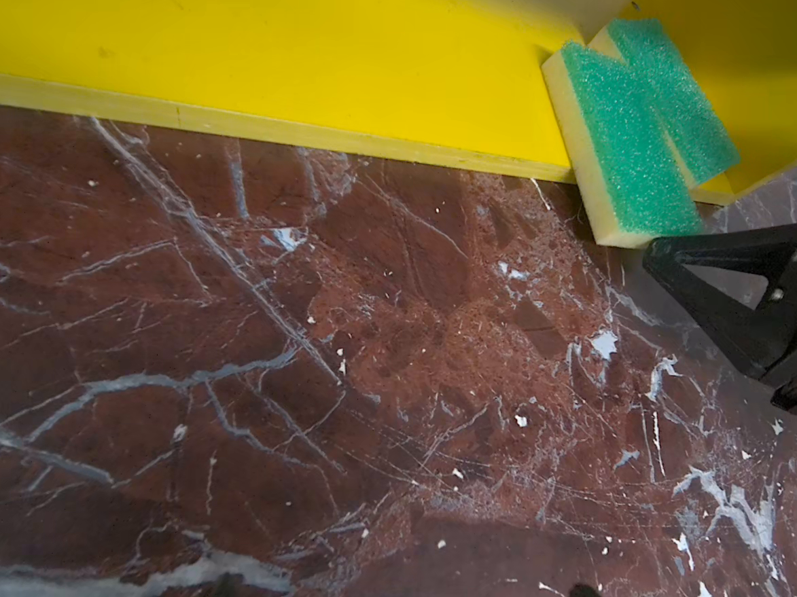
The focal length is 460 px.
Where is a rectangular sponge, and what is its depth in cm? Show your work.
Position in the image: (640, 208)
Edges: (591, 51), (650, 239)
Size in the image = sqrt((650 - 591)^2 + (239 - 51)^2) = 197 px
True size: about 11.6 cm
Depth = focal length * true size / size in the image = 460 * 11.6 / 197 = 27.1 cm
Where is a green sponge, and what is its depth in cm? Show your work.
Position in the image: (635, 41)
Edges: (615, 20), (721, 172)
Size in the image = sqrt((721 - 615)^2 + (172 - 20)^2) = 185 px
True size: about 11.9 cm
Depth = focal length * true size / size in the image = 460 * 11.9 / 185 = 29.6 cm
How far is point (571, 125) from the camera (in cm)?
26.0
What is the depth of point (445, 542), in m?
0.171
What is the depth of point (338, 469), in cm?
16.1
